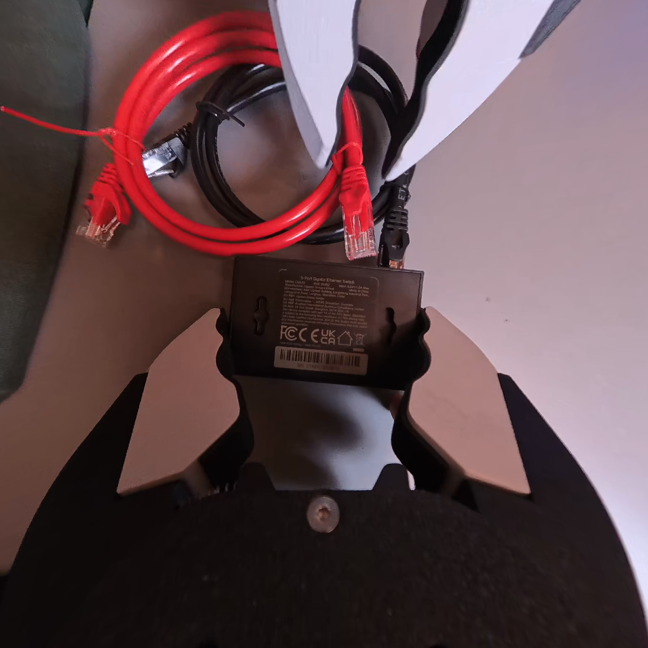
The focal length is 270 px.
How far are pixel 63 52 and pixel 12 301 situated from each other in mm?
137

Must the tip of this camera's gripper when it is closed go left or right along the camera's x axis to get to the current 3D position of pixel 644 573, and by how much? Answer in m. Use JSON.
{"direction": "right", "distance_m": 0.159}

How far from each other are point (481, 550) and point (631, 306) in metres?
0.173

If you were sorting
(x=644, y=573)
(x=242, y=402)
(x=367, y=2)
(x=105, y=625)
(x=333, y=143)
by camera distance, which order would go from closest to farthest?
(x=105, y=625) < (x=242, y=402) < (x=333, y=143) < (x=644, y=573) < (x=367, y=2)

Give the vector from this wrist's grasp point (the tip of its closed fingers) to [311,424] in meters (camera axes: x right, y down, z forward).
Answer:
(-0.006, 0.062, 0.001)

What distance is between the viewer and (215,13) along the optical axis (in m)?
0.161

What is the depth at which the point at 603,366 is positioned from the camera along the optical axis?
0.141 m

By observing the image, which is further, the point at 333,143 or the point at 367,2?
the point at 367,2

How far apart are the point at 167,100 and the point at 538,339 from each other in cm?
23.3

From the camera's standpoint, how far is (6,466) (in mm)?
148

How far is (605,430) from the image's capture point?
0.457 feet

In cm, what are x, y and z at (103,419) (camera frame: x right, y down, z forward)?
(-5.8, 2.5, 7.2)

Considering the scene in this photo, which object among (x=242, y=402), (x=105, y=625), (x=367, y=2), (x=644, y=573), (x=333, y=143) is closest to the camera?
(x=105, y=625)

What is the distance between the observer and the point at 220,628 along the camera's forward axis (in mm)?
38

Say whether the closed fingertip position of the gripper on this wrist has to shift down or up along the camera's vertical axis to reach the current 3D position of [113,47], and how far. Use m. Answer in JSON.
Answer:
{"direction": "up", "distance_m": 0.157}

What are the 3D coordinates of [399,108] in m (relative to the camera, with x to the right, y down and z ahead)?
(0.039, -0.111, 0.140)

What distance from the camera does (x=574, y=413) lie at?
0.460 feet

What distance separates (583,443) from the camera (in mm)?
139

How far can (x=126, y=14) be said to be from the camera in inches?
6.43

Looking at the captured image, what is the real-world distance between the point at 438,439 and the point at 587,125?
0.651 feet

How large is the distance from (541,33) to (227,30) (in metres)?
0.141

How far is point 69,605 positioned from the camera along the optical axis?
0.139 ft

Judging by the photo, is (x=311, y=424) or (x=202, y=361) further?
(x=311, y=424)

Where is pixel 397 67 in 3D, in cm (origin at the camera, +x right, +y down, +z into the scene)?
(4.2, -14.7, 15.5)

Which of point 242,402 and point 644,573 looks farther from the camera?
point 644,573

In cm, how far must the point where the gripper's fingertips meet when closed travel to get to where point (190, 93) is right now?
14.9

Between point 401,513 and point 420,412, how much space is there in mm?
29
